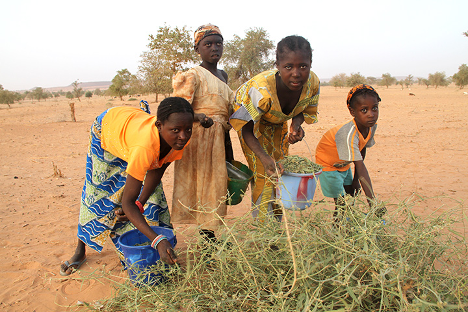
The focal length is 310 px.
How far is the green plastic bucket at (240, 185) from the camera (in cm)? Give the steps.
Opposite edges: (235, 160), (235, 205)
True span ≈ 38.8 cm
Span in pixels = 205 − 160 = 45 px
Depth = focal length × true span ÷ span in pixels = 310 × 38.8 ÷ 45 = 267.3 cm
